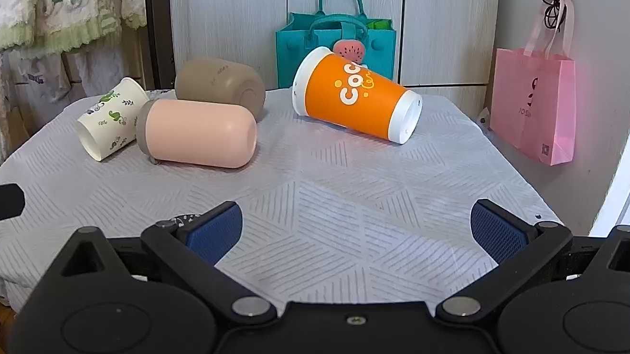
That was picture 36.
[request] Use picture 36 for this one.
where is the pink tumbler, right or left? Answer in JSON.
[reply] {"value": "left"}
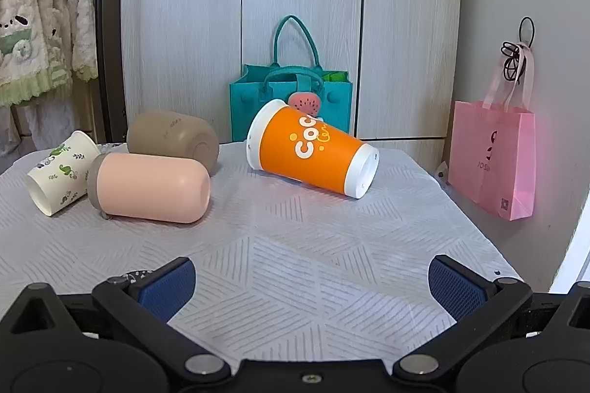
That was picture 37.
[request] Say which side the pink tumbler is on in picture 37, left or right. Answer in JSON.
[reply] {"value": "left"}
